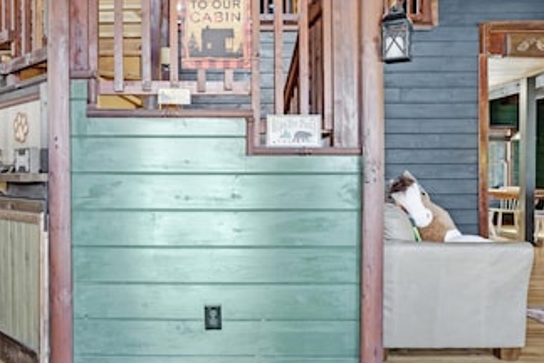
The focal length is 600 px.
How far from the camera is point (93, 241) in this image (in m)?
2.72

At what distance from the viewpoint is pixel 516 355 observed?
11.5 feet

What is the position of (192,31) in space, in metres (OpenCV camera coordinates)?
(-0.38, -0.71, 2.80)

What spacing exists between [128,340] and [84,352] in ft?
0.70

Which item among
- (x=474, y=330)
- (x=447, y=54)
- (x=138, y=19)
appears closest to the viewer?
(x=474, y=330)

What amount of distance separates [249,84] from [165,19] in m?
1.10

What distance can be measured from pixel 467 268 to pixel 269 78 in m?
2.98

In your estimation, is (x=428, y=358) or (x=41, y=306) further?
(x=428, y=358)

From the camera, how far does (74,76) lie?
2687 mm

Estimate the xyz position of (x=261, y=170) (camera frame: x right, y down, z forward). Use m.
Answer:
(-0.06, -0.05, 2.85)

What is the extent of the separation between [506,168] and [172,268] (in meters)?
14.0

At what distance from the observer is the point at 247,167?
284 cm

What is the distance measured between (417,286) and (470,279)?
0.29m

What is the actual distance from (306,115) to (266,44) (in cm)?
325

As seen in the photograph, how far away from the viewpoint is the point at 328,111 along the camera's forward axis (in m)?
2.93

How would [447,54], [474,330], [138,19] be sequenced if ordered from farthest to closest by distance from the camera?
[447,54] > [138,19] > [474,330]

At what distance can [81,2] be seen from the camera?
2.69 meters

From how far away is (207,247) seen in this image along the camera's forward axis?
111 inches

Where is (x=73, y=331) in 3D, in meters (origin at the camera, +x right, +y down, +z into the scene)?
(-0.94, 0.71, 2.71)

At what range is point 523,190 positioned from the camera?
31.6 ft

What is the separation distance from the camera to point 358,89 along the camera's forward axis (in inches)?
115

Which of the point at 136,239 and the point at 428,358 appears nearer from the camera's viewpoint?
the point at 136,239

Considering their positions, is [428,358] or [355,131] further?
[428,358]
